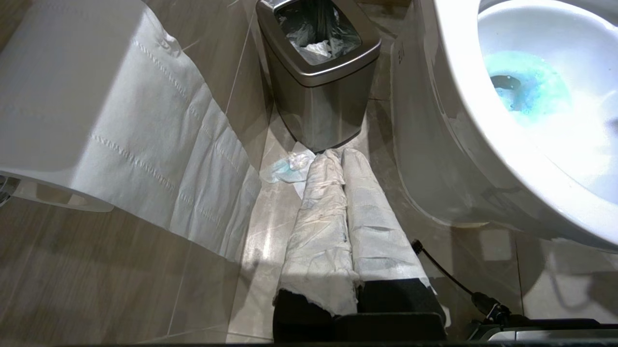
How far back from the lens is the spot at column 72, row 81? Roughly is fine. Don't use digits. thirteen centimetres
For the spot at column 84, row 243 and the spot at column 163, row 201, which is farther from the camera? the spot at column 84, row 243
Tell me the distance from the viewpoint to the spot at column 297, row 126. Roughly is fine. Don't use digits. seventy-two centimetres
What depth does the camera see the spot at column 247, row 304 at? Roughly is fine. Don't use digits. sixty-six centimetres
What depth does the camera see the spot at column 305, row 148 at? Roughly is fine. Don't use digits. seventy-eight centimetres
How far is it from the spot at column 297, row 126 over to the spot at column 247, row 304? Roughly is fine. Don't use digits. forty-one centimetres
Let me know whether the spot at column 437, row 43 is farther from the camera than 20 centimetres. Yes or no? yes
